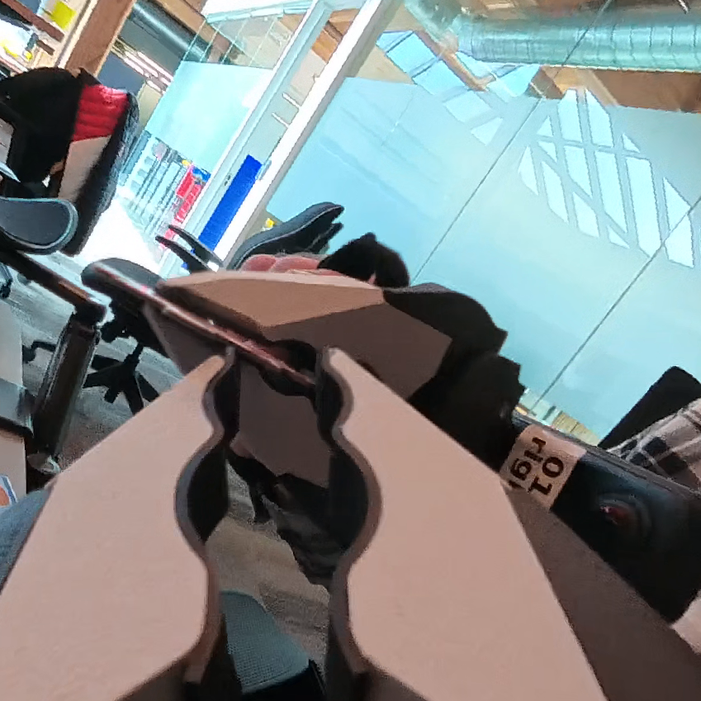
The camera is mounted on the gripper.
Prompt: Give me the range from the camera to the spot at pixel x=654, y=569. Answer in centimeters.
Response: 20.1 cm

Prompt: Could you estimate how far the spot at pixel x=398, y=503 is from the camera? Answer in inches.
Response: 3.6 in

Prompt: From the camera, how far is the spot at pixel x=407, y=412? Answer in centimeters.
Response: 11.2 cm

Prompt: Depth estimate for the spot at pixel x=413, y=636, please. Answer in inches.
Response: 2.8 in

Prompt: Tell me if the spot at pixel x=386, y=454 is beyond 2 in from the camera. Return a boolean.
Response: true

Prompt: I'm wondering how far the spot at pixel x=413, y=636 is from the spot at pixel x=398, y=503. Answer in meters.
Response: 0.023 m

